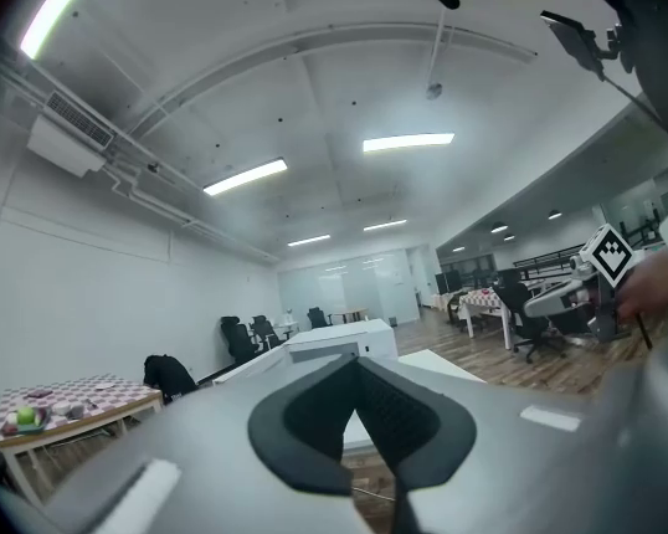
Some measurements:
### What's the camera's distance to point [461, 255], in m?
roughly 5.139 meters

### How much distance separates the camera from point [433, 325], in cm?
roughly 429.6 centimeters

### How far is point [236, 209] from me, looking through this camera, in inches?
roughly 177.4 inches

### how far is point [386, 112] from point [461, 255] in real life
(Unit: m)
roughly 4.722 meters

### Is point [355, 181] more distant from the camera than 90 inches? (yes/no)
yes

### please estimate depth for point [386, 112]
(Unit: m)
roughly 2.406 meters

